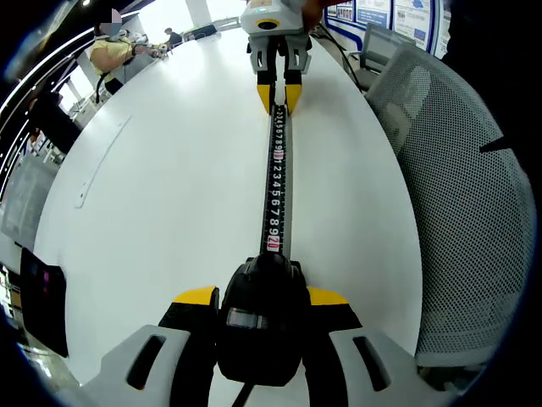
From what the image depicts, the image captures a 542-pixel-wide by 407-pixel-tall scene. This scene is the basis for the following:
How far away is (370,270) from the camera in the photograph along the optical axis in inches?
5.86

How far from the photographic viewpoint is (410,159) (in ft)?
0.638

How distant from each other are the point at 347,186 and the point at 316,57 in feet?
1.493

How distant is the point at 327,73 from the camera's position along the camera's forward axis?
31.7cm

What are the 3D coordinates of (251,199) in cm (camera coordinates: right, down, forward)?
(-1.6, -0.7, 19.6)

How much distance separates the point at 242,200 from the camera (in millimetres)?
197

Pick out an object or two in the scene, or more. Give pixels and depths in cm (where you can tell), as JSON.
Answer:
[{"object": "blade", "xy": [276, 181], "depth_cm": 19.4}, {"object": "grey mesh chair", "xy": [457, 212]}, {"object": "black tape measure case", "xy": [262, 314], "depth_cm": 7.8}]

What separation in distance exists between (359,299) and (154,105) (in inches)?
22.94

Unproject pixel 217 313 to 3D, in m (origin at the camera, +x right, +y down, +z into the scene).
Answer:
(-0.027, 0.058, 0.083)

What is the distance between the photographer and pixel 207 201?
0.202m

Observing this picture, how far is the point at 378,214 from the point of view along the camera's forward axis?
171 mm

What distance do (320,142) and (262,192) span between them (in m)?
0.105

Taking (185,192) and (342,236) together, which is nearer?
(342,236)

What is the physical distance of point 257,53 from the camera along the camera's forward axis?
19.6cm

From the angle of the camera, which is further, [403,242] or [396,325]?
[403,242]

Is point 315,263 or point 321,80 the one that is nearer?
point 315,263

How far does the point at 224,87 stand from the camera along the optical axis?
1.084ft

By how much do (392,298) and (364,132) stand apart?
0.734ft
